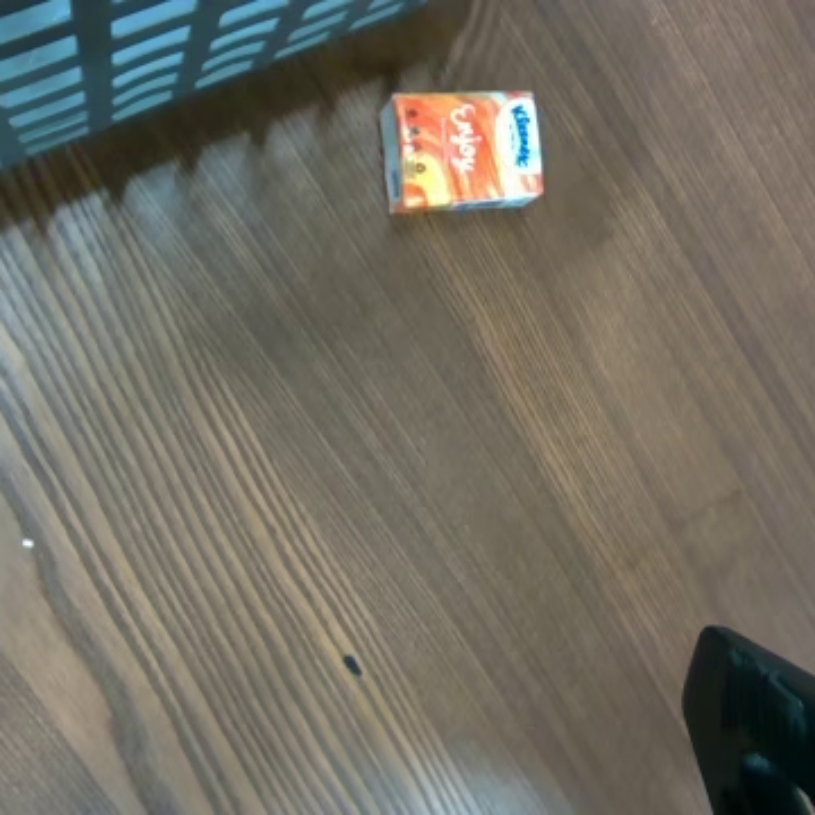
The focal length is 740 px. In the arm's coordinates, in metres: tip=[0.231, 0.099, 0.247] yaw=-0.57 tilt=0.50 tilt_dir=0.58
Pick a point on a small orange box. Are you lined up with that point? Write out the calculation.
Small orange box: pixel (462, 136)
Where the gripper would land: (196, 479)
Error right in the image: about 0.120 m
Error up in the image: about 0.163 m
Image right, in the arm's axes = (cos(yaw), sin(yaw)) = (cos(-0.57), sin(-0.57)) = (0.842, -0.540)
Image up, in the arm's axes = (-sin(yaw), cos(yaw)) = (0.540, 0.842)
Move = error right * image right + error up * image up = 0.120 * (0.842, -0.540) + 0.163 * (0.540, 0.842) = (0.189, 0.072) m
Goal = tip + move = (0.231, 0.099) + (0.189, 0.072) = (0.420, 0.171) m
Length of the move = sqrt(0.189^2 + 0.072^2) = 0.202 m
Lined up (within 0.02 m)? 0.202 >= 0.02, so no
